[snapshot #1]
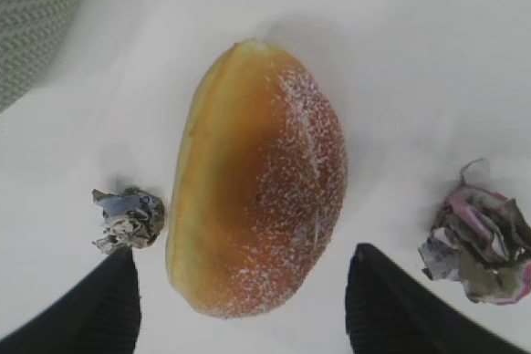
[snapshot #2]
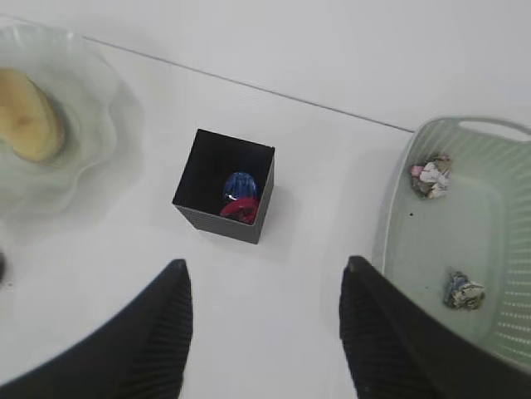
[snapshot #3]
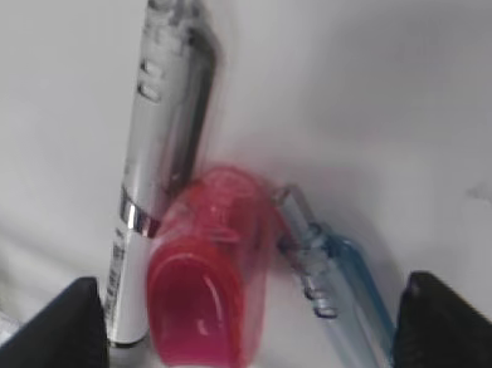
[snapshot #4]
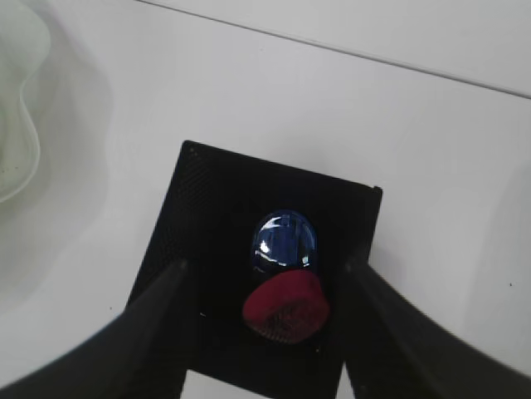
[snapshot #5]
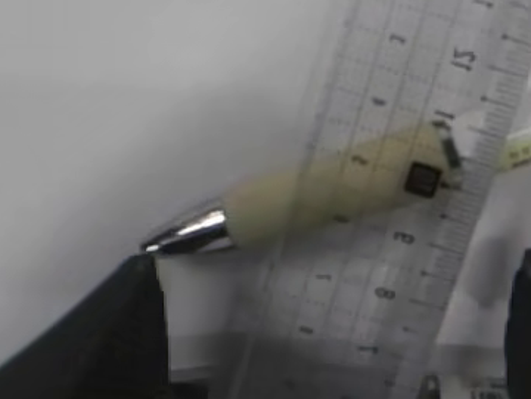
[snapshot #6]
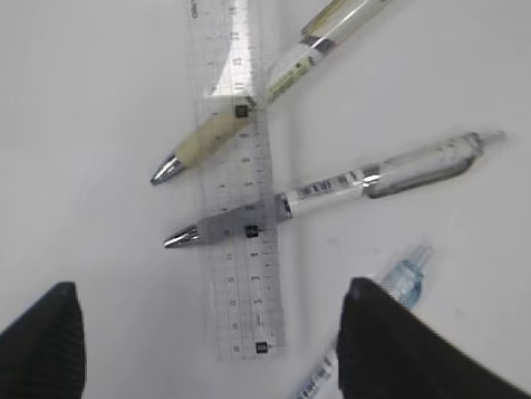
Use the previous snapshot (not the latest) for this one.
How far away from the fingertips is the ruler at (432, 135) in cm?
2.9 cm
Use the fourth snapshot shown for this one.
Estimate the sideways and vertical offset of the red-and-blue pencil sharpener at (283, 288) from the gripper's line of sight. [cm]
0.6 cm to the right; 0.2 cm down
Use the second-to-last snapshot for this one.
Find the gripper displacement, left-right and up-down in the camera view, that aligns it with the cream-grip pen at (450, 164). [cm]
1.9 cm to the right; 2.0 cm up
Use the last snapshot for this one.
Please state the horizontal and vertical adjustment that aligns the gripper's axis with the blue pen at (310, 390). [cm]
4.5 cm to the right; 10.6 cm down
